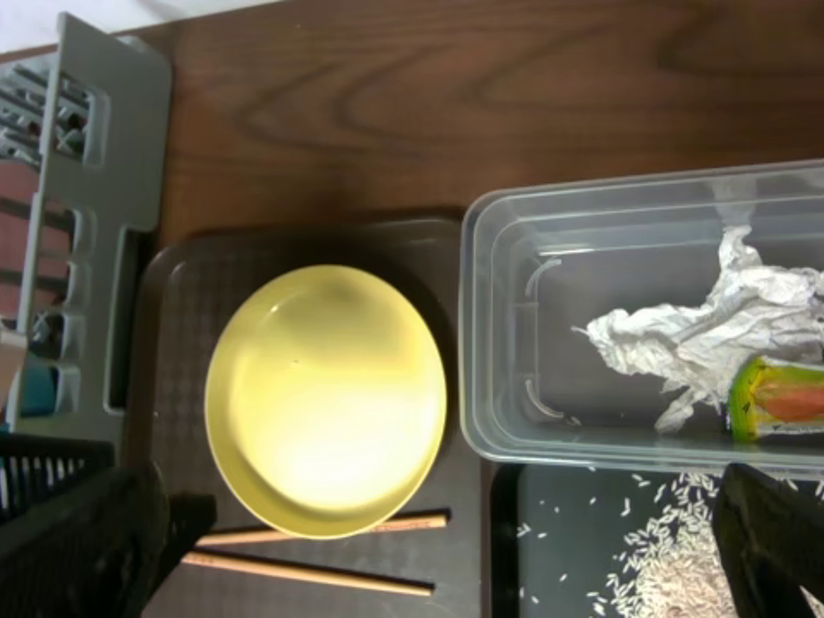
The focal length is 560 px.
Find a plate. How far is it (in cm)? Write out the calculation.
Pixel: (325, 387)
Edges: (326, 266), (326, 538)
Size in the image = 538 - 266 = 272 px
Physical size ≈ 18.7 cm
Distance = focal length × physical size / size in the image = 560 × 18.7 / 272 = 38.5 cm
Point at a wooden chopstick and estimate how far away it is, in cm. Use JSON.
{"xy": [249, 565], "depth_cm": 40.1}
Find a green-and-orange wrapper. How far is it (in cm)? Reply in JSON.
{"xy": [793, 397], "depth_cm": 28.7}
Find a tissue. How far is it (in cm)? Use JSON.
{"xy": [790, 315], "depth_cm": 29.6}
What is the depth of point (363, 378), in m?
0.395
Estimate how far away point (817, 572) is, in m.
0.070
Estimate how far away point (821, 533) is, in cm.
7.0
